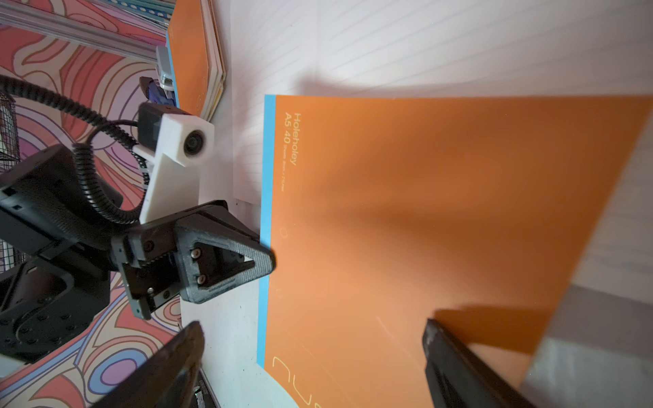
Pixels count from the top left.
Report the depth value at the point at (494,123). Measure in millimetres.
Approx. 77 mm.

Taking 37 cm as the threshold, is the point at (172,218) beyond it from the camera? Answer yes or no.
No.

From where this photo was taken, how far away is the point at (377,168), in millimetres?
Approx. 110 mm.

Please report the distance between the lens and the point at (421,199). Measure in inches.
Approx. 3.8 in.

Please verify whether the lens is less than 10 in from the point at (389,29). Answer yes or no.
Yes.

